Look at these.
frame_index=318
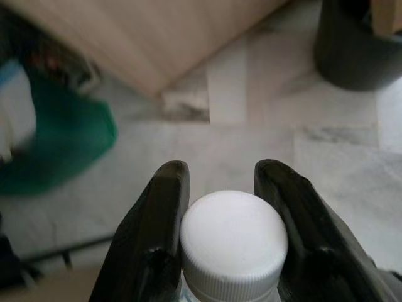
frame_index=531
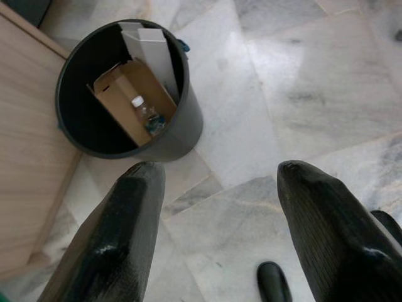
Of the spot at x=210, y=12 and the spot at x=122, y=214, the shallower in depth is the spot at x=122, y=214.
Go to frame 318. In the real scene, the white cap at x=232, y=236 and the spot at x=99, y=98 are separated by 0.908 meters, point to point.
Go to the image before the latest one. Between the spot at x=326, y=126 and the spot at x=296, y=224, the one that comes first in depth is the spot at x=296, y=224.
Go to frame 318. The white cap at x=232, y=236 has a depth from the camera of 0.063 meters.
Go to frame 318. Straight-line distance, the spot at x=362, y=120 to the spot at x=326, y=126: 0.085 meters.
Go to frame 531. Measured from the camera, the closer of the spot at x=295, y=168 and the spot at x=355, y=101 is the spot at x=295, y=168.
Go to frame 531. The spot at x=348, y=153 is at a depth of 0.646 meters.
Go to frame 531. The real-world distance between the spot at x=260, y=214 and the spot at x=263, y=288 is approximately 0.175 meters.
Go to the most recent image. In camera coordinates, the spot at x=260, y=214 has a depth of 0.662 meters.
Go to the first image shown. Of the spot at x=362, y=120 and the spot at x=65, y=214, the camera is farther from the spot at x=65, y=214.
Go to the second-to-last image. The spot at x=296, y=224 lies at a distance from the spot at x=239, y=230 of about 0.014 meters.
